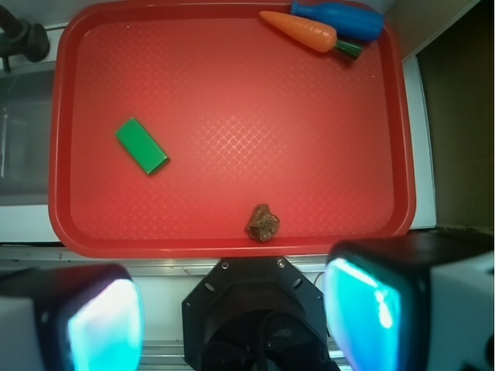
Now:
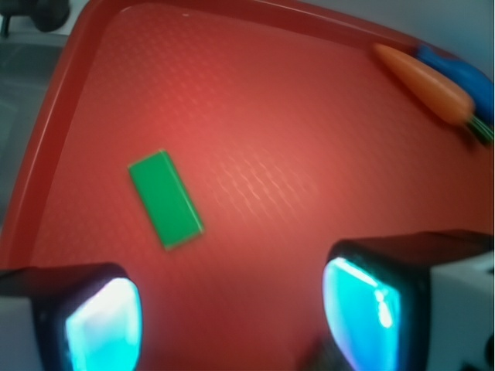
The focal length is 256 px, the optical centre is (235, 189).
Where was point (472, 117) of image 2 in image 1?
[338, 42]
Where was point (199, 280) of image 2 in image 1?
[175, 192]
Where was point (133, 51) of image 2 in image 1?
[99, 60]
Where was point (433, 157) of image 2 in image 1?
[317, 79]
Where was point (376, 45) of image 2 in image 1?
[260, 13]
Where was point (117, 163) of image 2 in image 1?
[108, 134]
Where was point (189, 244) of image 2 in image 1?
[164, 172]
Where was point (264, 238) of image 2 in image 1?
[209, 158]
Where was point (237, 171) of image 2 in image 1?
[184, 121]
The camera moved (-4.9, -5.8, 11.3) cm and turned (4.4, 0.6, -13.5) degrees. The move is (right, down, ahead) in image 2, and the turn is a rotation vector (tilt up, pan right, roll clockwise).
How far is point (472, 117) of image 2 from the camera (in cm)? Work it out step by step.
Same point in image 1: (338, 42)
Lens distortion: too large to triangulate
Estimated depth ≈ 20.8 cm
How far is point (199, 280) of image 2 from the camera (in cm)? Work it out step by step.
Same point in image 1: (175, 192)
Lens distortion: small
With the camera's turn undone = (175, 192) rotated by (-4.4, -0.6, 13.5) degrees = (171, 197)
Disparity in y = 197 - 280 = -83 px
Pixels from centre = 197 - 189 = 8 px
Depth = (focal length · move down - pixels from centre · move ahead) / disparity = (256 · (-5.8) - 8 · 11.3) / (-83) = (-1484.8 - 90.4) / (-83) = -1575.2 / (-83) = 19.0 cm
